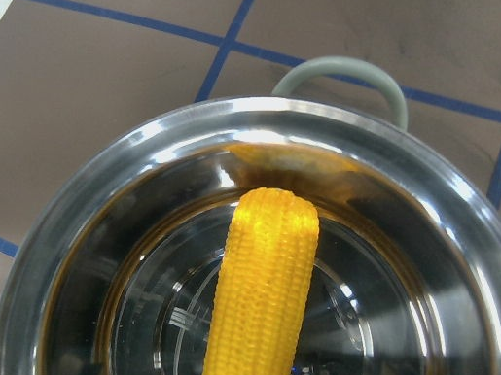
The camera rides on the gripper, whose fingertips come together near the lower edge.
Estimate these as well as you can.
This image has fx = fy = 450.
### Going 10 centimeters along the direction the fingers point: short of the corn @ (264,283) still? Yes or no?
no

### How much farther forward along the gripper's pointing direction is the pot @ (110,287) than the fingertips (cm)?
11.1 centimeters

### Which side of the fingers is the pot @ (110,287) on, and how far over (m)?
left 0.069 meters

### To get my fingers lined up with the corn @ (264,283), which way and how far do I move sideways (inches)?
right 0.7 inches

